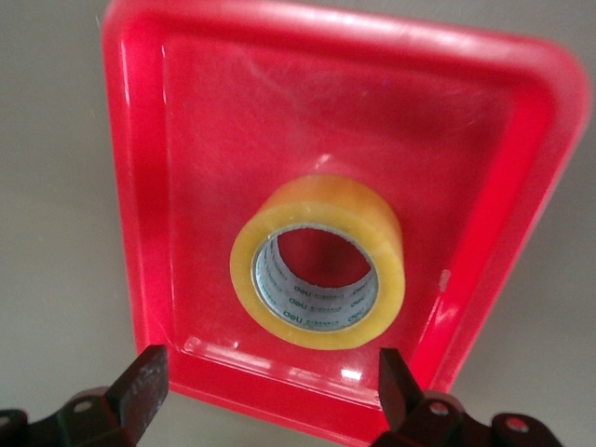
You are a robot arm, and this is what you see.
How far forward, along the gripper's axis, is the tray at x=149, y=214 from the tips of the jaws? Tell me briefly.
4.6 in or so.
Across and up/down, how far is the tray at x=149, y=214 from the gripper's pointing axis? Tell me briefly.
Move the gripper 4.1 in left and 2.1 in up.
